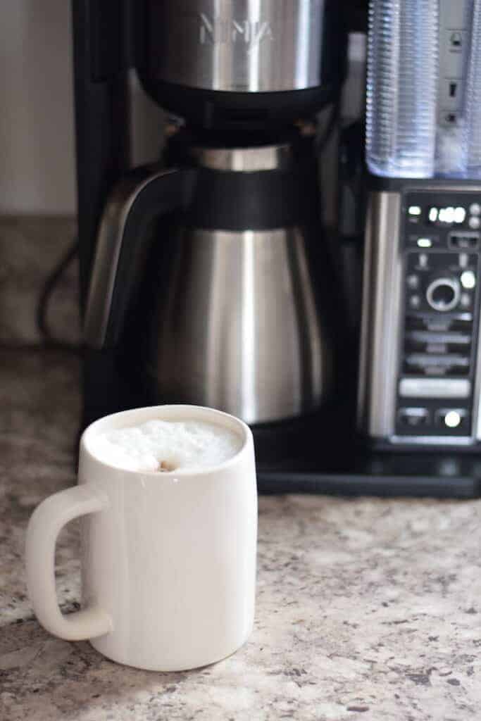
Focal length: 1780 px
Prompt: Identify whichever of the stainless steel carafe and the mug handle near (46, 563) lies farther from the camera.
Response: The stainless steel carafe lies farther out.

Prompt: Identify whichever of the black power cord and the white ceramic mug lies farther from the camera.
Response: The black power cord lies farther out.

Prompt: Identify whichever of the coffee mug rim and the spot at (70, 390) lies farther from the camera.
Response: The spot at (70, 390) lies farther out.

